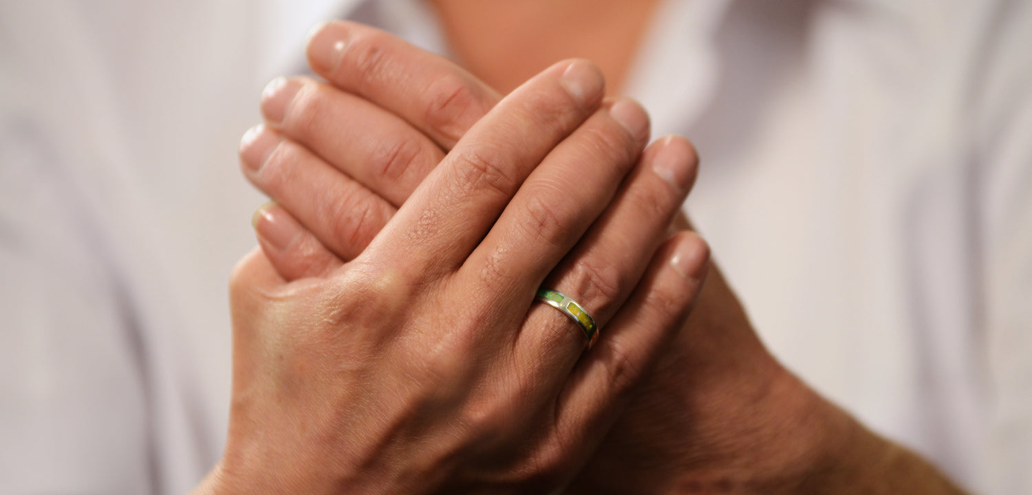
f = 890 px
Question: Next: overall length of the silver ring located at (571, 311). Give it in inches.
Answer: 0.8 in

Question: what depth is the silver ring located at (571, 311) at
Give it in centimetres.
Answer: 23.7 cm

